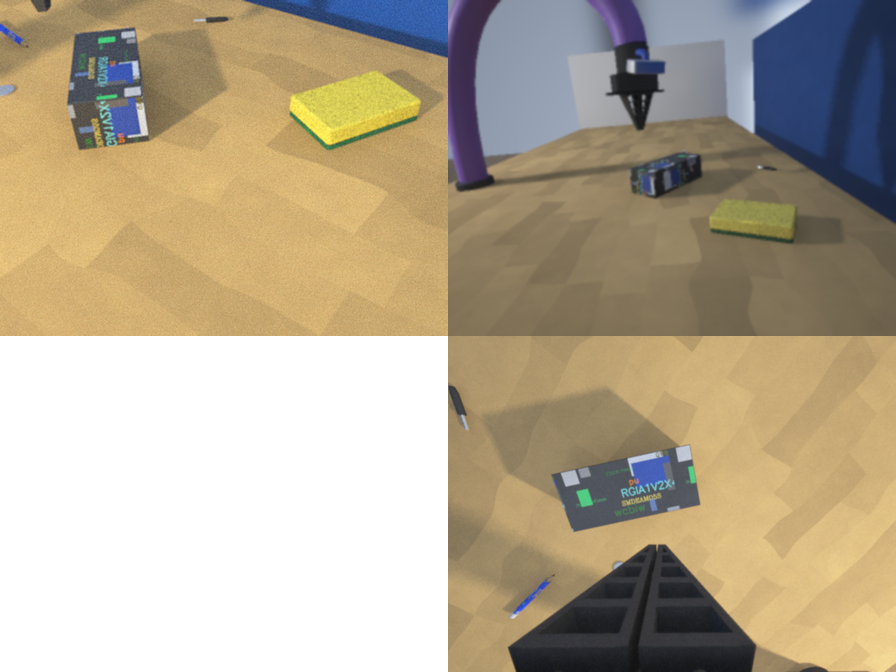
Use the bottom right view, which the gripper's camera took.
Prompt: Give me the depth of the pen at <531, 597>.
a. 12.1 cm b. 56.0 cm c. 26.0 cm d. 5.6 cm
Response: c.

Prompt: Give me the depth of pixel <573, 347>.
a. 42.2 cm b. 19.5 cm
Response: b.

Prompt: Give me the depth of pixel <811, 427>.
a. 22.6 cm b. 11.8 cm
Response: a.

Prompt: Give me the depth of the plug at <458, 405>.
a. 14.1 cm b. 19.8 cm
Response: b.

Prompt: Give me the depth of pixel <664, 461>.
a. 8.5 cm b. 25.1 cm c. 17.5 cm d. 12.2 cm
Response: c.

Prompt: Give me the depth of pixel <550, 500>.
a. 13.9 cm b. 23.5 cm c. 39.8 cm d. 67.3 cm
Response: b.

